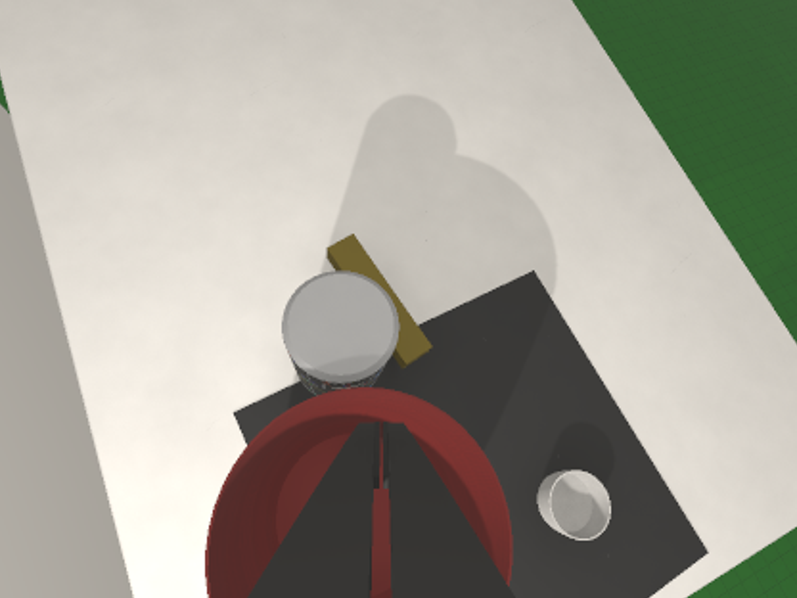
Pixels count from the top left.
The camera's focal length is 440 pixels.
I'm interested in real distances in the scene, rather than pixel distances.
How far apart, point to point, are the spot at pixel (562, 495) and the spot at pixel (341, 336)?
~9.4 in
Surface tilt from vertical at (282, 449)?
~13°
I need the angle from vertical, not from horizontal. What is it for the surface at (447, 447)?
~7°
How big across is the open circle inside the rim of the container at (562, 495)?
~1.9 in
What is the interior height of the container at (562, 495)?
~0.8 in
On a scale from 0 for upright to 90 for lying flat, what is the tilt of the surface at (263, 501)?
~17°
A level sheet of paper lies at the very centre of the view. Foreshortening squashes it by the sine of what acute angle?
~69°
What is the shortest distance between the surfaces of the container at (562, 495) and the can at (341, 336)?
~6.4 in
